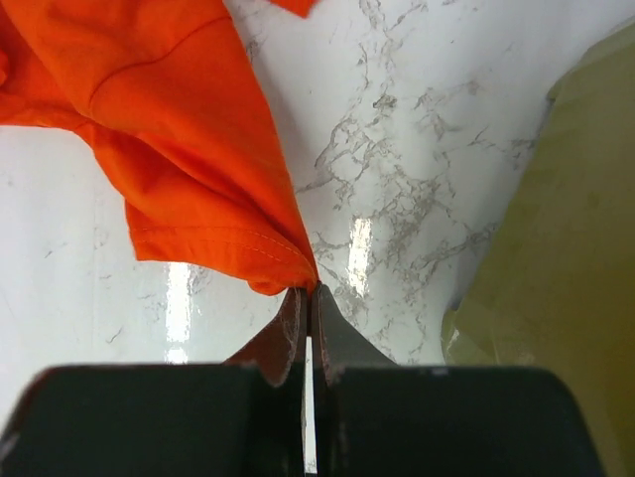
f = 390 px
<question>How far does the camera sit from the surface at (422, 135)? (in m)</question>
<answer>0.219 m.</answer>
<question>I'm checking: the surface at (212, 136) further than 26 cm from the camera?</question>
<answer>No.</answer>
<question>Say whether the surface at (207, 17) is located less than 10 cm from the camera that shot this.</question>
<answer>No.</answer>
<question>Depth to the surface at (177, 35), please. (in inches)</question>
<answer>7.7 in.</answer>
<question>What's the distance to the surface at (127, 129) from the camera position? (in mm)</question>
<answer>189 mm.</answer>
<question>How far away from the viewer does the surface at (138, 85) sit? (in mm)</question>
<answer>187 mm.</answer>
